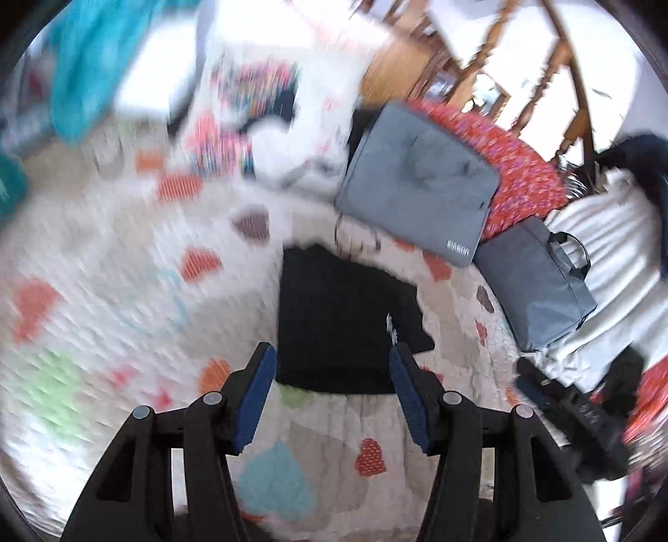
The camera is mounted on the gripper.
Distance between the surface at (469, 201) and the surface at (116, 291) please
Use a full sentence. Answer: From the surface at (469, 201) to the surface at (116, 291) it is 71.8 cm.
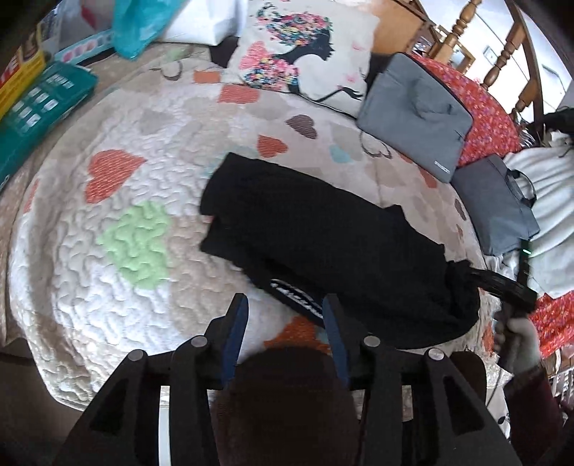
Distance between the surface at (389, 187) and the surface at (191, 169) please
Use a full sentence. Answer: From the surface at (389, 187) to the surface at (191, 169) it is 37.9 cm.
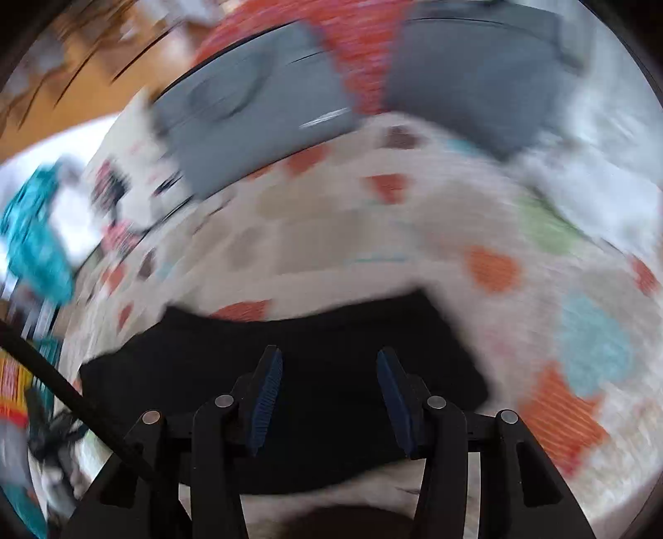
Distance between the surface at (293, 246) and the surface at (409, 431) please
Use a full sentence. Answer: From the surface at (293, 246) to the surface at (409, 431) it is 26.9 cm.
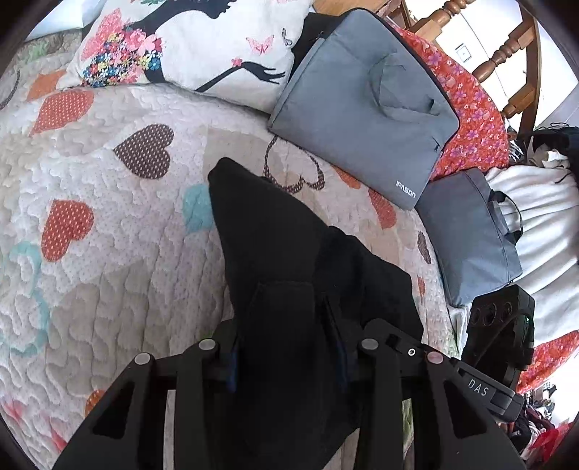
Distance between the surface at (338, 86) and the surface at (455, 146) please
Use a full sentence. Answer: From the surface at (338, 86) to the surface at (455, 146) it is 40.5 cm.
